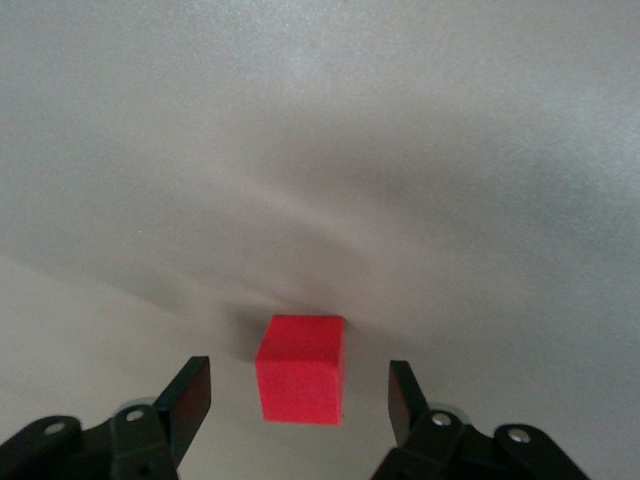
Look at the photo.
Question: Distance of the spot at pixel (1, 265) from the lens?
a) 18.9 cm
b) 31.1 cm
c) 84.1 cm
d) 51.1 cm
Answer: a)

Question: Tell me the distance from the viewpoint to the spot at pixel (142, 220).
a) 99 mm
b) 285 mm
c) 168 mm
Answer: c)

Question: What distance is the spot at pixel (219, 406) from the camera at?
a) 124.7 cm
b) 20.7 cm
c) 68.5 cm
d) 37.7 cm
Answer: b)

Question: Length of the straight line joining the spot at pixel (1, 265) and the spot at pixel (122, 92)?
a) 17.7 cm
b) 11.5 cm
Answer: b)

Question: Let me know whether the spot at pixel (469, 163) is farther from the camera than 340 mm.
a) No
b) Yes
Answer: a)

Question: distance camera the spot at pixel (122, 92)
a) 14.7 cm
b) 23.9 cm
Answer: a)

